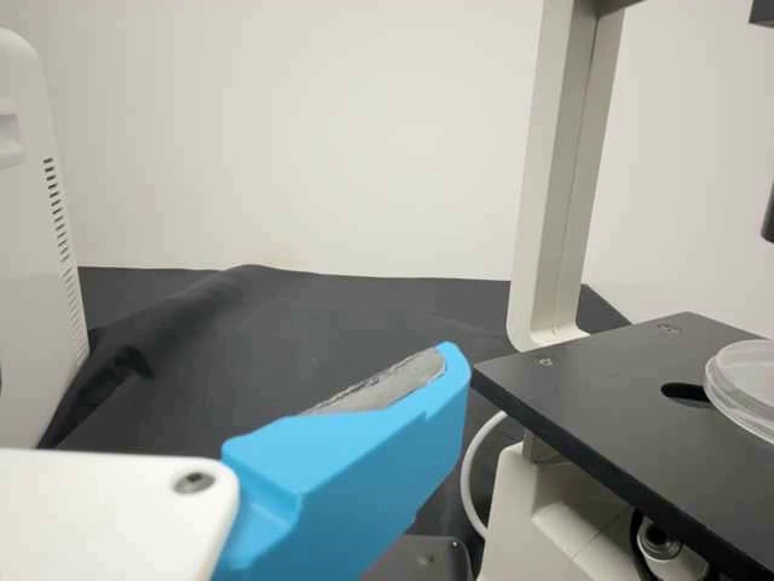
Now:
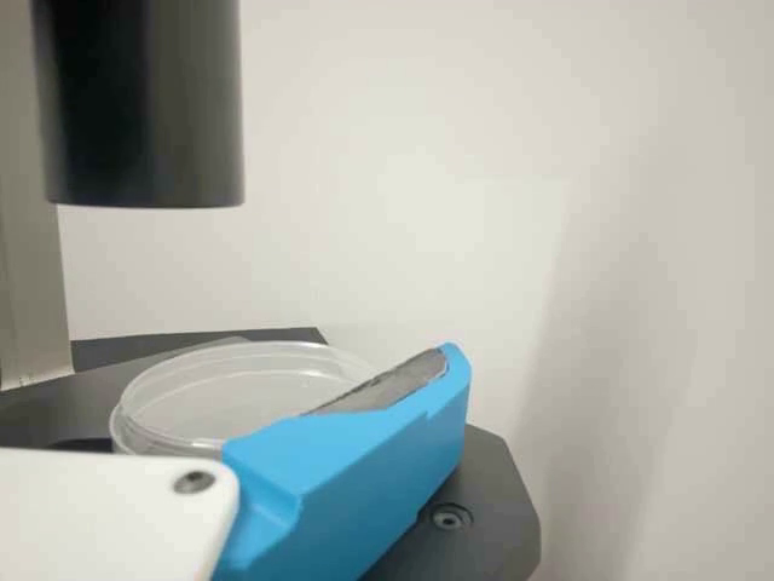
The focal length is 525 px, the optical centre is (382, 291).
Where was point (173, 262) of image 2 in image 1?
[468, 257]
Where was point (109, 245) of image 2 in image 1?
[419, 238]
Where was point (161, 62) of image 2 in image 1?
out of view
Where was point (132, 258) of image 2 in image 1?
[435, 251]
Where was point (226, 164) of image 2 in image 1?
out of view
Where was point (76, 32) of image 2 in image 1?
out of view
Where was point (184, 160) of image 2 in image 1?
out of view
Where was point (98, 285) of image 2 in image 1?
[405, 270]
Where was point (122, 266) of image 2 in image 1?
[425, 257]
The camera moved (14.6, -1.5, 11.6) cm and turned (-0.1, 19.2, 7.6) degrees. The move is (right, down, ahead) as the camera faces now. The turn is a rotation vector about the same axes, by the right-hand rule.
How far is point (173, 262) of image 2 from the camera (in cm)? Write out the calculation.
Same point in image 1: (468, 257)
Lens distortion: small
Corrected for the turn = (468, 257) rotated by (0.1, -19.2, -7.6) degrees = (286, 257)
Shift in x = 286 − 173 = 113 px
Pixels from centre = 286 − 382 = -96 px
Depth = (focal length × move right − pixels from centre × move ahead) / shift = (525 × 14.6 − (-96) × 11.6) / 113 = (7665 − (-1113.6)) / 113 = 8778.6 / 113 = 77.7 cm
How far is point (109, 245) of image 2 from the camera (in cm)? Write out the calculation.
Same point in image 1: (419, 238)
Lens distortion: small
Corrected for the turn = (419, 238) rotated by (0.1, -19.2, -7.6) degrees = (232, 243)
Shift in x = 232 − 109 = 123 px
Pixels from centre = 232 − 382 = -150 px
Depth = (focal length × move right − pixels from centre × move ahead) / shift = (525 × 14.6 − (-150) × 11.6) / 123 = (7665 − (-1740)) / 123 = 9405 / 123 = 76.5 cm
